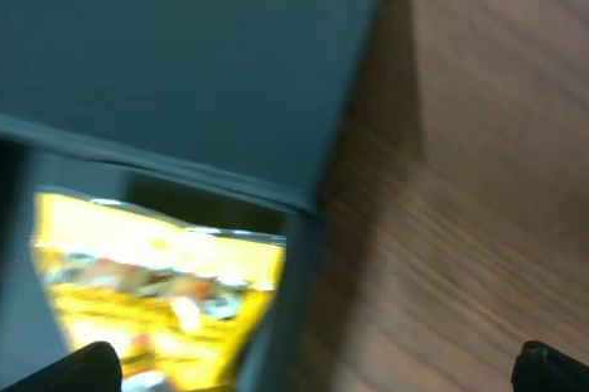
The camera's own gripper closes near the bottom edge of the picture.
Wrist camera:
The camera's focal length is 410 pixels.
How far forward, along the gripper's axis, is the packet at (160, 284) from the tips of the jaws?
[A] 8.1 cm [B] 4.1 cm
A
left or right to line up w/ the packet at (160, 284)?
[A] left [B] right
A
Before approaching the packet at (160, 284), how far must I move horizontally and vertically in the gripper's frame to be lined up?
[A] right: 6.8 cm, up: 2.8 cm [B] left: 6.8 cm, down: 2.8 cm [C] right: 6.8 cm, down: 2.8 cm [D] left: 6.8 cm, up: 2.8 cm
B
